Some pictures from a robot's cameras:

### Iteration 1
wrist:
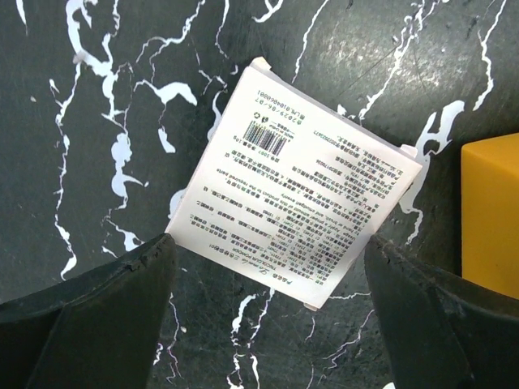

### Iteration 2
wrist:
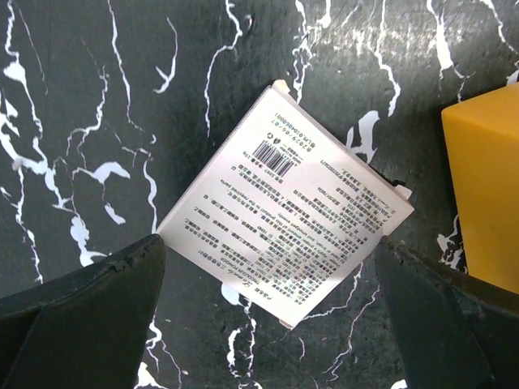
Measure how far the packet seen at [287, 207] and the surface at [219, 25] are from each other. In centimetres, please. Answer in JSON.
{"estimate_cm": 7.4}

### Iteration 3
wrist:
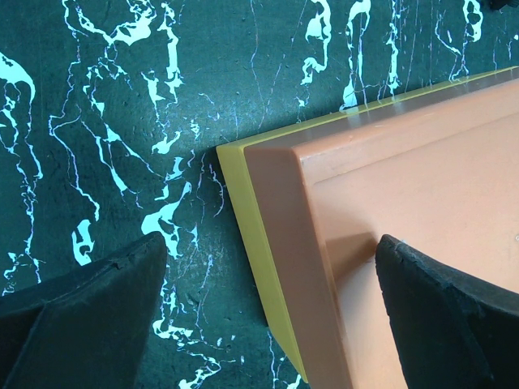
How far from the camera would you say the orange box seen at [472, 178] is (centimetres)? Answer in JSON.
{"estimate_cm": 15.8}
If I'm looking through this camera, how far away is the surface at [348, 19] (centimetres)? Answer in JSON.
{"estimate_cm": 28.6}
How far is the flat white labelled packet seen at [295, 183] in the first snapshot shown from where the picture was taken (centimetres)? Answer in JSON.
{"estimate_cm": 13.5}
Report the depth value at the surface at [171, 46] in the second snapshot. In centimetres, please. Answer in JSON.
{"estimate_cm": 13.5}
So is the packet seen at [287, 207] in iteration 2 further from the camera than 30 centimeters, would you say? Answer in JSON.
{"estimate": false}
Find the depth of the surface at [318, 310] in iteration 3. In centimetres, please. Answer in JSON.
{"estimate_cm": 15.5}
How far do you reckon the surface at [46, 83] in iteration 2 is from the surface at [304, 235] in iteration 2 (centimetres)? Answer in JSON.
{"estimate_cm": 11.9}
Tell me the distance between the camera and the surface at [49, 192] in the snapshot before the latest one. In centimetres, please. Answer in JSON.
{"estimate_cm": 15.8}
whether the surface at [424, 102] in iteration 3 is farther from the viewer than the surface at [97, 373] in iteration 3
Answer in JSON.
{"estimate": true}
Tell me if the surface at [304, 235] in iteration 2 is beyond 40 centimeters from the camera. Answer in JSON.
{"estimate": false}
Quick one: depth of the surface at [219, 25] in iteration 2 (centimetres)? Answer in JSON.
{"estimate_cm": 13.2}
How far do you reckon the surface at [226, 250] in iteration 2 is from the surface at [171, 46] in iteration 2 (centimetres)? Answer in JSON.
{"estimate_cm": 8.4}
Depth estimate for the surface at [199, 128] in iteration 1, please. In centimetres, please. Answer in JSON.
{"estimate_cm": 14.7}
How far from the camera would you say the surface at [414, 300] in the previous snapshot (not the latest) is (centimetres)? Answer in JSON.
{"estimate_cm": 10.7}
